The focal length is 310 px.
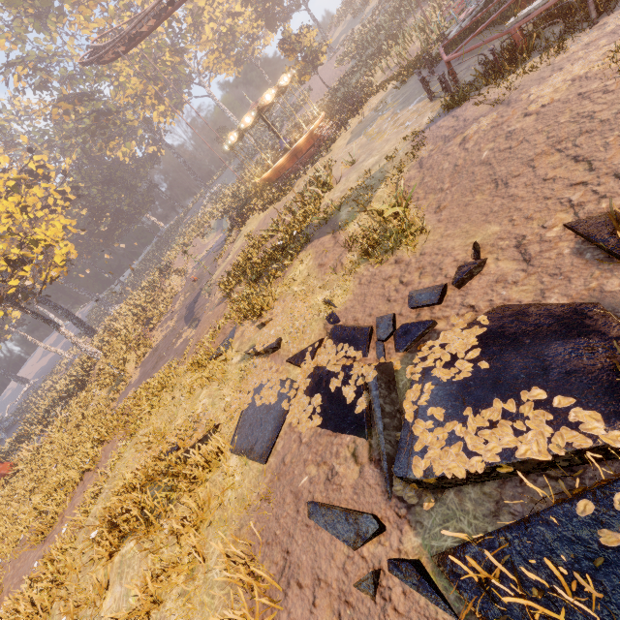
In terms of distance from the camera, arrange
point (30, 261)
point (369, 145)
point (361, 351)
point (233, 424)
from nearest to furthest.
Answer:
1. point (361, 351)
2. point (233, 424)
3. point (369, 145)
4. point (30, 261)

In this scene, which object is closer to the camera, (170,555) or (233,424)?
(170,555)

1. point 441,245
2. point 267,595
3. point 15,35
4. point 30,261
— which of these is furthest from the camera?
point 15,35

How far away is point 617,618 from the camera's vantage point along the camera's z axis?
1839mm

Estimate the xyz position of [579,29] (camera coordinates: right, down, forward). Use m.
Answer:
(5.79, -6.02, 6.65)

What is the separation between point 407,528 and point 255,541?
2382mm

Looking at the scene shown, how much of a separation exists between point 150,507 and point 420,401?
615 centimetres

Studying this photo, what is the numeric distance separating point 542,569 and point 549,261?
3.44 metres

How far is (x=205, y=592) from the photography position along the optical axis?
441 centimetres

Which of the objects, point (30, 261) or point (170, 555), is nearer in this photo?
point (170, 555)

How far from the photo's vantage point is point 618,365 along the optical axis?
260 centimetres

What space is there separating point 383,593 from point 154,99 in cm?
6319

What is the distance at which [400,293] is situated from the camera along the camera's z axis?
18.9 feet

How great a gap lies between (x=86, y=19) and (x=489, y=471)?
66224 mm

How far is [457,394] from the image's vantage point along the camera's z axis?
350cm

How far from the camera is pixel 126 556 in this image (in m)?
5.82

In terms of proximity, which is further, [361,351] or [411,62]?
[411,62]

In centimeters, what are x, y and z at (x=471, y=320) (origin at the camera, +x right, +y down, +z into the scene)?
(219, 14, 421)

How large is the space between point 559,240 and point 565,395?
238cm

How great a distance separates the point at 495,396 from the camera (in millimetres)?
3225

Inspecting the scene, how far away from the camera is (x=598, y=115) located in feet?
15.5

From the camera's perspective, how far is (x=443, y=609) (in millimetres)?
2613

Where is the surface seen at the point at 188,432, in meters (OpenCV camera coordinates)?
(-2.93, 2.95, 7.47)
